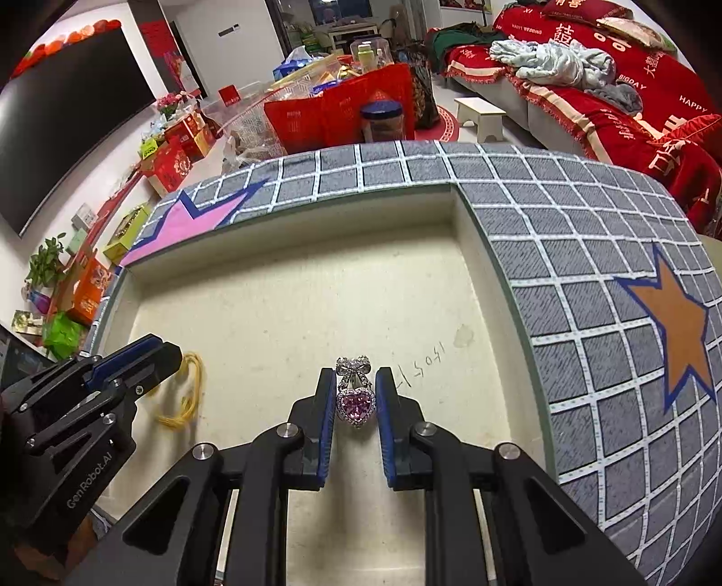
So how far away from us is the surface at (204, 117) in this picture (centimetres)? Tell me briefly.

That's 181.8 cm.

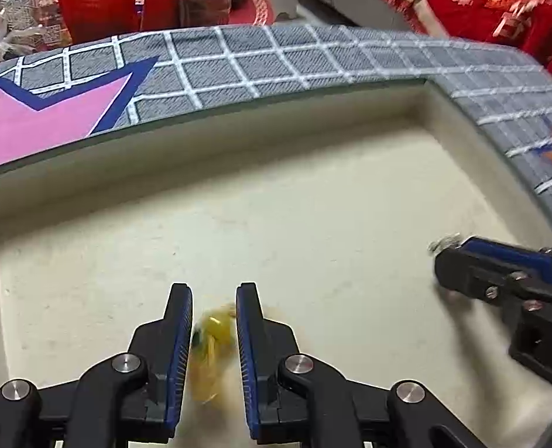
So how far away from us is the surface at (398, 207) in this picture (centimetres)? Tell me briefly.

That's 19.4 cm.

